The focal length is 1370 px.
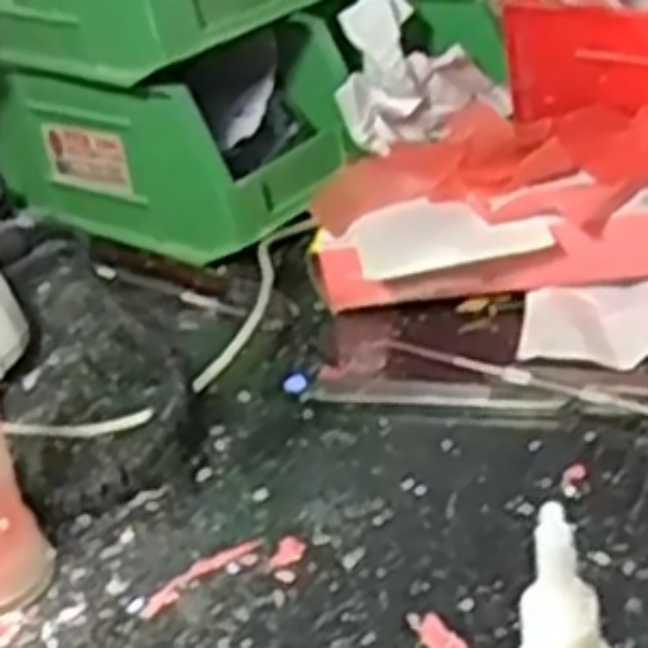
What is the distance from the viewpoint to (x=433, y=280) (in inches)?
21.97

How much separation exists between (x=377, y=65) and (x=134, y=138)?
11.5 centimetres

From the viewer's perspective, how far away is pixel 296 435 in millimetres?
495

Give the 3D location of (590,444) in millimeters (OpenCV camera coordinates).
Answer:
(90, 41, 461)

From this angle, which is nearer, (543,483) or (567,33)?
(543,483)

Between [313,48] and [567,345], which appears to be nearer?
[567,345]

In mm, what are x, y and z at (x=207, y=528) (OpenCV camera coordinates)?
(-38, 67, 455)

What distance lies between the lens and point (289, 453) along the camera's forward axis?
487 millimetres

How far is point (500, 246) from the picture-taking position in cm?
53.0

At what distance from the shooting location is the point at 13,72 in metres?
0.653

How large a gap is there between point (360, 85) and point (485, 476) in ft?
0.777

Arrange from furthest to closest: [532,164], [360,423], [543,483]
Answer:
[532,164]
[360,423]
[543,483]

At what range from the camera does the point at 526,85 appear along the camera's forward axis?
635 mm

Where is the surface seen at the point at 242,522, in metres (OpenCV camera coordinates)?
(-0.027, 0.065, 0.455)

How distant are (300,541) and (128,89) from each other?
0.238 m

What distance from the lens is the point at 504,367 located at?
496 mm

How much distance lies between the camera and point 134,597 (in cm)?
42.7

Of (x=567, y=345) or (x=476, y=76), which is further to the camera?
(x=476, y=76)

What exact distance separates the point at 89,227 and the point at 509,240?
231 millimetres

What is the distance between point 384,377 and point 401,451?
0.151 ft

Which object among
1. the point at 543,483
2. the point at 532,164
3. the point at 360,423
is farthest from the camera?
the point at 532,164

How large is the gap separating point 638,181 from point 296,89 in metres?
0.182

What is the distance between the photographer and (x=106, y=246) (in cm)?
63.7
